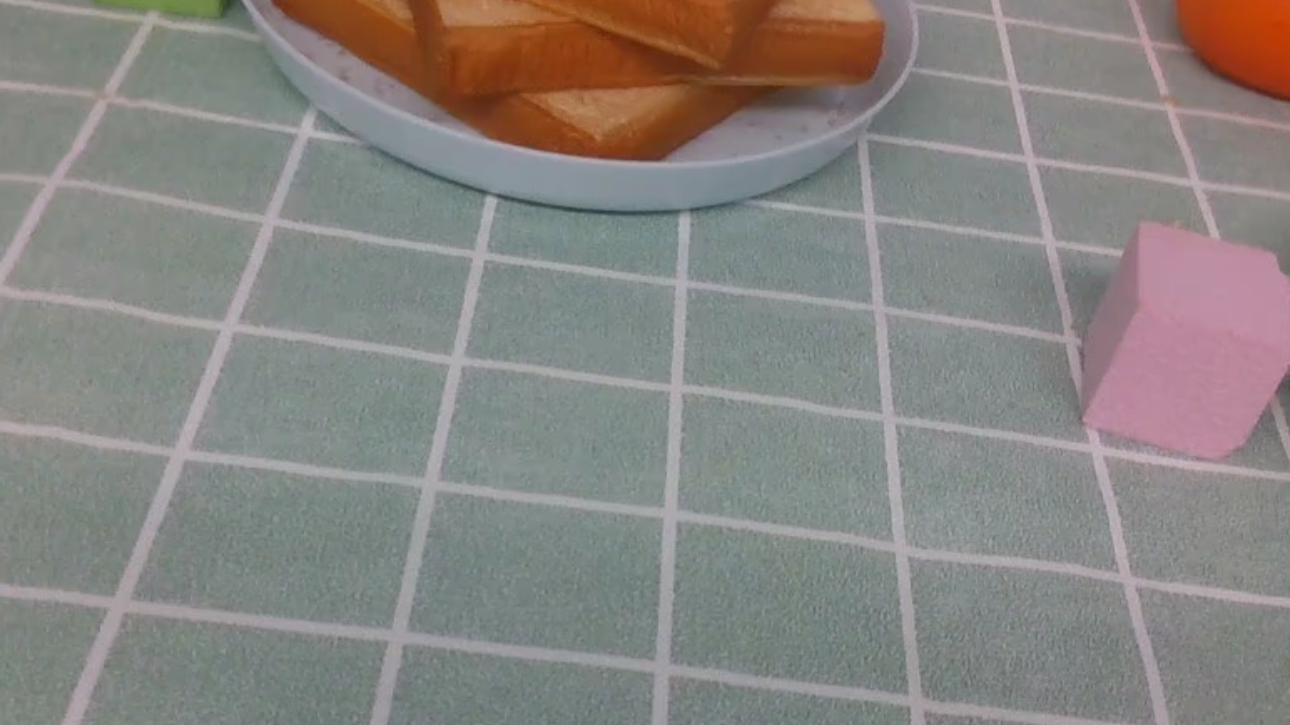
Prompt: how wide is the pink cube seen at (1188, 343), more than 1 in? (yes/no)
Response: yes

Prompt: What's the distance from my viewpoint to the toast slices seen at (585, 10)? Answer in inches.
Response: I'd estimate 13.9 in.

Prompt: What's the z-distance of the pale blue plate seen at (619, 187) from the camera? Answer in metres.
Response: The pale blue plate seen at (619, 187) sits about 0.363 m away.

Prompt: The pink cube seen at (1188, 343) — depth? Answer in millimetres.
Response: Somewhere near 320 mm.

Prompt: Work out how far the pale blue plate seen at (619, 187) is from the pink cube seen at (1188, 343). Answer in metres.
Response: approx 0.136 m

